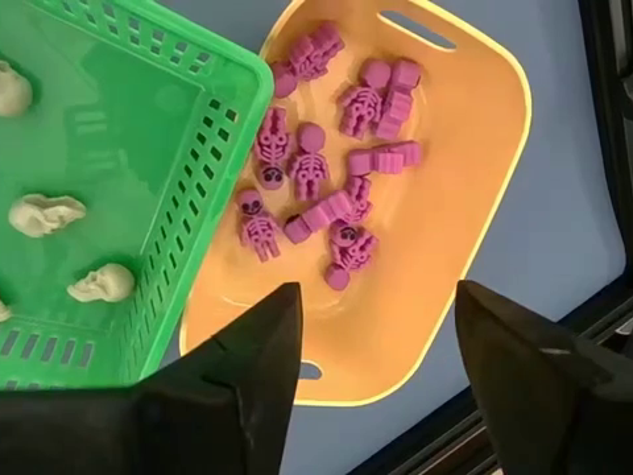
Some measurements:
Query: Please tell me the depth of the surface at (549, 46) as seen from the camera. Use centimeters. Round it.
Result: 22cm.
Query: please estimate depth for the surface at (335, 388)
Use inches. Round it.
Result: It's 7in away.
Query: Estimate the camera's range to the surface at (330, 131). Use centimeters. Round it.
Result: Looks like 20cm.
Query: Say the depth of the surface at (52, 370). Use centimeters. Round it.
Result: The camera is 17cm from the surface at (52, 370).
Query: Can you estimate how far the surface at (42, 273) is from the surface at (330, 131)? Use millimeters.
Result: 135mm
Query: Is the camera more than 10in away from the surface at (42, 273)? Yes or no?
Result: No
